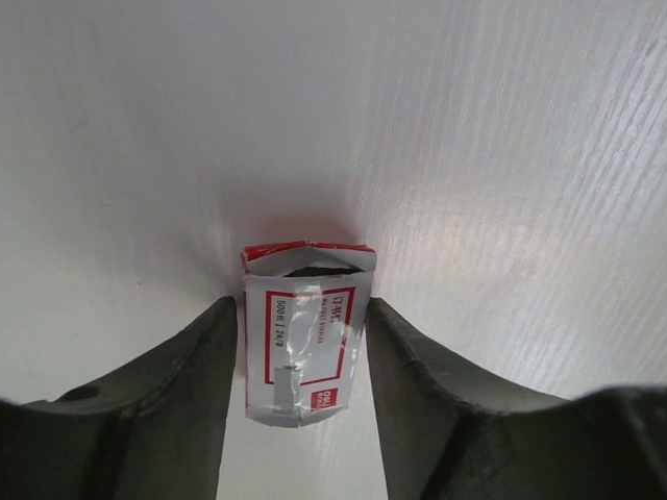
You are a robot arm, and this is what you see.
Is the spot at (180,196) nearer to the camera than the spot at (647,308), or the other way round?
The spot at (180,196)
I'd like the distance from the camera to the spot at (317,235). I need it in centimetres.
13.9 cm
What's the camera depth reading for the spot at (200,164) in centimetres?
12.1 cm
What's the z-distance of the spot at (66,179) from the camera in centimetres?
11.9 cm
